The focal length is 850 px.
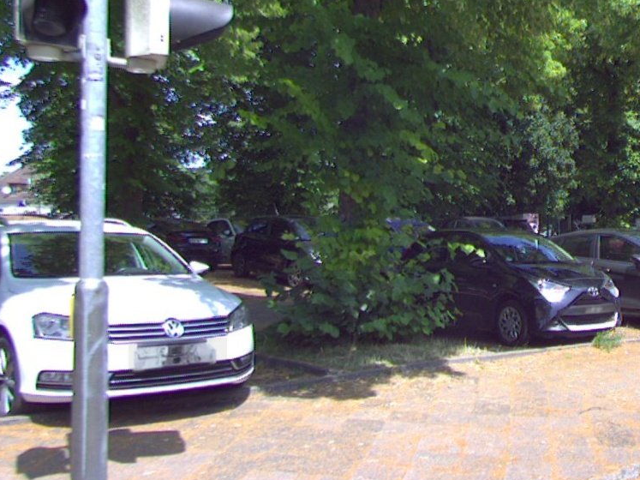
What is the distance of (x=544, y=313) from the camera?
985 cm

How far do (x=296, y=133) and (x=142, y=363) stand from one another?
312cm

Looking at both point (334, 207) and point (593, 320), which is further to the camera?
point (593, 320)

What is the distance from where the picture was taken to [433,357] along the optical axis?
8.13 m

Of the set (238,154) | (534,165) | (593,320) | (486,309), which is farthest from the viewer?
(534,165)

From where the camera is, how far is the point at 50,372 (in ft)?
20.3

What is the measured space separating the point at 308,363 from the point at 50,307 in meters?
2.71

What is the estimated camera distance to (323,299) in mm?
8313

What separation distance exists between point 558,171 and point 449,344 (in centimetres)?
4202

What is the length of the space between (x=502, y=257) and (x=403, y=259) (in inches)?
71.0

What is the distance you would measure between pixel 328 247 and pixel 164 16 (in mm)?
4332

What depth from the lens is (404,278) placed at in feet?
26.9

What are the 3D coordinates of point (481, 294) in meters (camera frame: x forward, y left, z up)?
(10.68, -2.06, -0.67)

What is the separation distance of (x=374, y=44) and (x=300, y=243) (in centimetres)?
215

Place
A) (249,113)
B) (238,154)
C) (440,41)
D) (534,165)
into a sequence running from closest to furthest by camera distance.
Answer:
(249,113), (440,41), (238,154), (534,165)

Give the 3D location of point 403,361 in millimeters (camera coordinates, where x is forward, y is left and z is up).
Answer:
(7893, -787, -1085)

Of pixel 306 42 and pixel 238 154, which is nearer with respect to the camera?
pixel 306 42

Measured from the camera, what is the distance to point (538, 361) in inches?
324

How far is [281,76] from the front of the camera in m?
7.70

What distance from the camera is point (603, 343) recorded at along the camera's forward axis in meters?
9.09

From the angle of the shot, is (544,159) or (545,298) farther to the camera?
(544,159)

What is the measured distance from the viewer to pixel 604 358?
27.7ft

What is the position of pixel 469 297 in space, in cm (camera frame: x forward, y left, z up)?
(1097, -197, -72)
